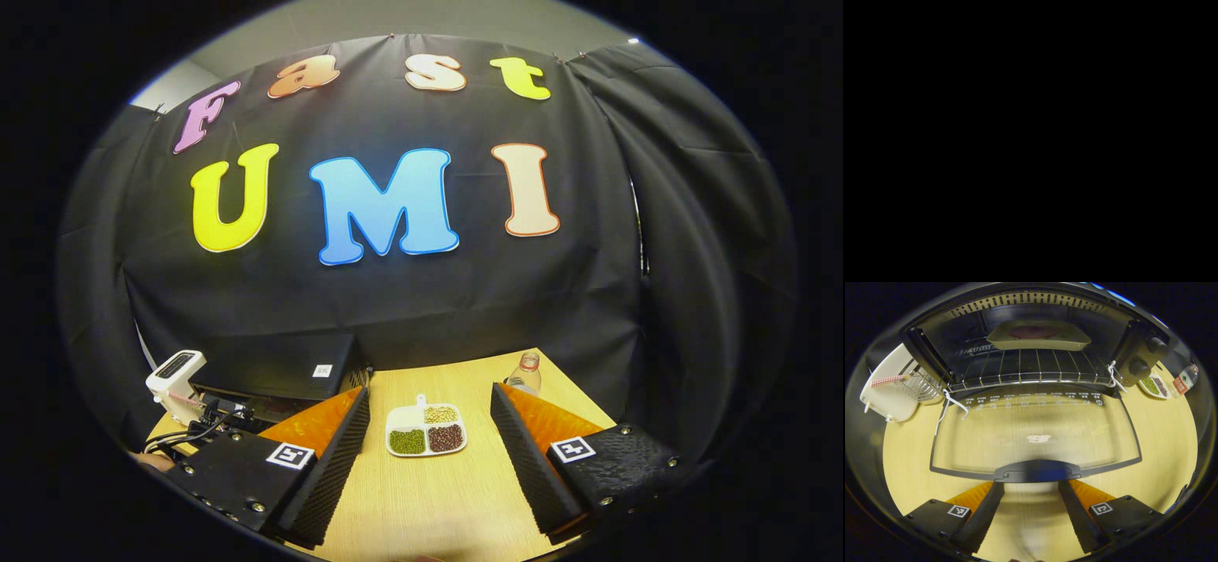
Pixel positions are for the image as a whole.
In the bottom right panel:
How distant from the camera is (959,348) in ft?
0.527

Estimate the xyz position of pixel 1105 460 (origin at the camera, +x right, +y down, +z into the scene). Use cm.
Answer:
(11.2, 6.3, 15.4)

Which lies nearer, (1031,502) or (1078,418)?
(1031,502)

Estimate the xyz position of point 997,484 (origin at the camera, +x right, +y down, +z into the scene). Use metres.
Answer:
(-0.038, 0.080, 0.120)

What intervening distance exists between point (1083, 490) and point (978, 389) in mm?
221

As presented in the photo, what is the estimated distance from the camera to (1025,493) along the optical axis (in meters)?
0.140

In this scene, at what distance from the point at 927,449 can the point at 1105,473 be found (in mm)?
316

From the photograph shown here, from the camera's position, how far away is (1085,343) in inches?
5.47

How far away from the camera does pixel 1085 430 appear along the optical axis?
175 millimetres

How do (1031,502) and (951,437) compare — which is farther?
(951,437)

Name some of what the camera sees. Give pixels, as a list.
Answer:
- bench (907, 468)
- handle (1038, 471)

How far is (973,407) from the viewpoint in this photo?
199mm

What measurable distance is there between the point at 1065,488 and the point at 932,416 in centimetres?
27.7

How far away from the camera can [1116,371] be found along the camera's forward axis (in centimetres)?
15.3

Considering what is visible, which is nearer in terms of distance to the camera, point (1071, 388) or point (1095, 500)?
point (1095, 500)

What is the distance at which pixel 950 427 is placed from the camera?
0.619 ft

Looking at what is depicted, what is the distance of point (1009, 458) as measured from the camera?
16.0 centimetres

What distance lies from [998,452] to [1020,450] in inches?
1.25
